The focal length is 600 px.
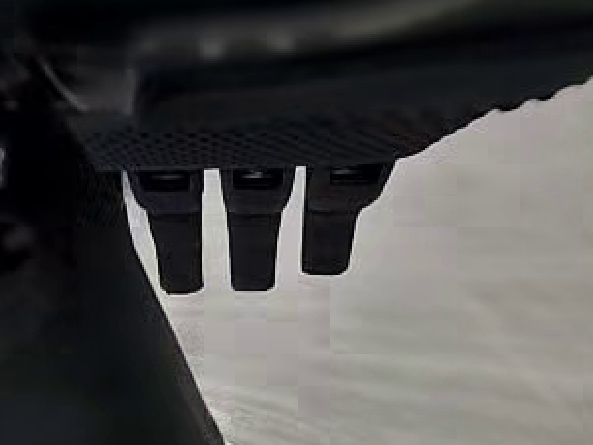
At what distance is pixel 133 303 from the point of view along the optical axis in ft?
0.17

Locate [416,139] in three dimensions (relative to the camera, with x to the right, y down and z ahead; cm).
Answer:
(1.1, -0.8, 6.2)

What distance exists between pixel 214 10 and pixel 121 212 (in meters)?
0.02

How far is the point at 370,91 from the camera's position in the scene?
2.03 inches

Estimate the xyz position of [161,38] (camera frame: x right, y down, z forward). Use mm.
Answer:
(-10, -13, 45)

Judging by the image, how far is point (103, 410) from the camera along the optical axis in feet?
0.16

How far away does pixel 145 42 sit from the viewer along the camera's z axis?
0.04 metres

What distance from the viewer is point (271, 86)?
0.05 meters

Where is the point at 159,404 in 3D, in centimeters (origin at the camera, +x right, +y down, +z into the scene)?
(-1.3, 1.8, 5.5)

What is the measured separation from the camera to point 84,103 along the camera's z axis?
47mm

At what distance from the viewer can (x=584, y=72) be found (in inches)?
2.19

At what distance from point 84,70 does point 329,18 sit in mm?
18

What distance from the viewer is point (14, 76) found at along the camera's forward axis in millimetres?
45

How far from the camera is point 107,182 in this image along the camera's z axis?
0.05m
